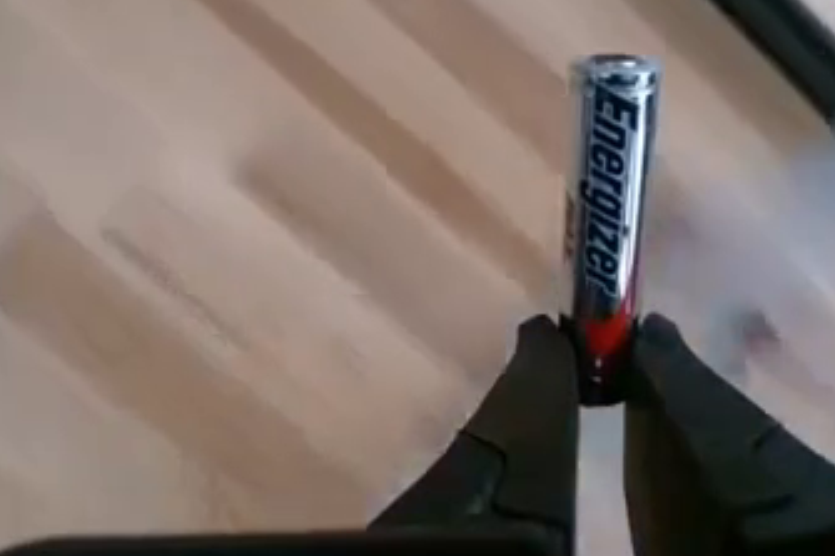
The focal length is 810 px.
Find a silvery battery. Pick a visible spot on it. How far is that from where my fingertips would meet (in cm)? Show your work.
Where the fingertips would meet: pixel (600, 366), depth ≈ 10.9 cm
Silvery battery: pixel (609, 185), depth ≈ 9.4 cm
Forward = object depth - fingertip depth = 9.4 - 10.9 = -1.5 cm
Right of the fingertips ≈ 0.0 cm
Down from the fingertips ≈ -2.3 cm
Straight-line distance = √(forward² + right² + down²) = √((-1.5)² + 0.0² + (-2.3)²) = 2.7 cm
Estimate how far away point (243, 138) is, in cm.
31.2
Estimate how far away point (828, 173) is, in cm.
35.7
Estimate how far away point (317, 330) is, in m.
0.323
